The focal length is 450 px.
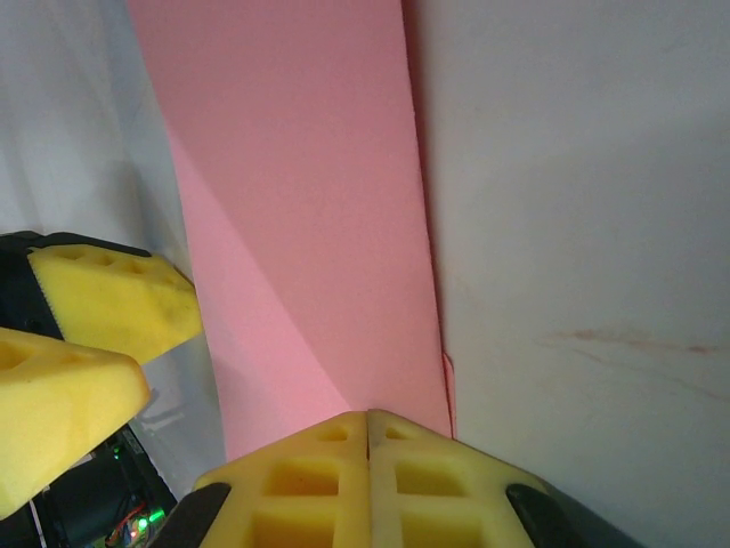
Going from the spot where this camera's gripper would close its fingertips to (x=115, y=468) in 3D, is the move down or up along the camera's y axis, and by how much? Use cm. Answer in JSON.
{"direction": "down", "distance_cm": 13.2}

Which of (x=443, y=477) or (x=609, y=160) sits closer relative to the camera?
(x=609, y=160)

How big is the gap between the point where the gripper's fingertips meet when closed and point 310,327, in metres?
0.027

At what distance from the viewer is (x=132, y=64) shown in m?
0.150

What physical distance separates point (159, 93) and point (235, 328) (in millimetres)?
73

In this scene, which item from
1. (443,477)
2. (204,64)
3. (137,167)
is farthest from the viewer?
(137,167)

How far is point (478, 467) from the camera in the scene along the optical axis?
6.8 centimetres

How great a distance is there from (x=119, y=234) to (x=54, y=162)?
0.528ft

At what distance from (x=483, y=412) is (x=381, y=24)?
61 mm

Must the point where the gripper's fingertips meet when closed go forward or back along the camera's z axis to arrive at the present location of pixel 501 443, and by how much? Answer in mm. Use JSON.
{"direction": "back", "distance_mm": 24}

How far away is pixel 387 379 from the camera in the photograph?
0.284 ft

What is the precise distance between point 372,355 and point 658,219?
2.18 inches

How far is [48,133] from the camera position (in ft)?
1.050

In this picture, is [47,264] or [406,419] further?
[47,264]

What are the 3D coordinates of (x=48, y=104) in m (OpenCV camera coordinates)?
(-0.205, -0.111, 0.289)

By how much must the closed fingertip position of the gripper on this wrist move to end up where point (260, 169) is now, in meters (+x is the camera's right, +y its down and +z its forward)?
(-0.024, -0.057, 0.008)

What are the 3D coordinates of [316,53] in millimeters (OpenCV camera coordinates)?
(-8, -38, 77)

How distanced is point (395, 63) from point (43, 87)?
0.316m

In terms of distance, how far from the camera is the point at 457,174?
0.203 feet

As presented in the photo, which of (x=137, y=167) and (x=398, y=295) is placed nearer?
(x=398, y=295)

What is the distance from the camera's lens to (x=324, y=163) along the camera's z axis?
83 millimetres

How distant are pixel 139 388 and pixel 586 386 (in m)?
0.106

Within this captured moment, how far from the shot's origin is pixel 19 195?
0.539 meters

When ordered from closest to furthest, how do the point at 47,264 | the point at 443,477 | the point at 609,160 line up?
the point at 609,160
the point at 443,477
the point at 47,264

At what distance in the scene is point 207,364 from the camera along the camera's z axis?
0.178 m

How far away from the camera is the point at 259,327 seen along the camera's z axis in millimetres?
124

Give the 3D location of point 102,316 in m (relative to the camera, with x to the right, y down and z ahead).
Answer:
(-0.094, 0.015, 0.160)
